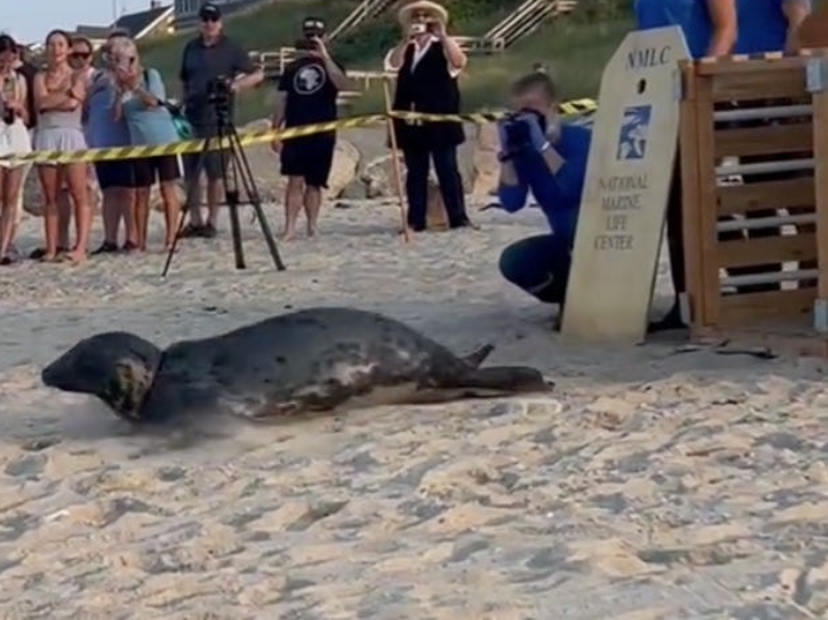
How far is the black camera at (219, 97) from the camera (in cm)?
1155.1
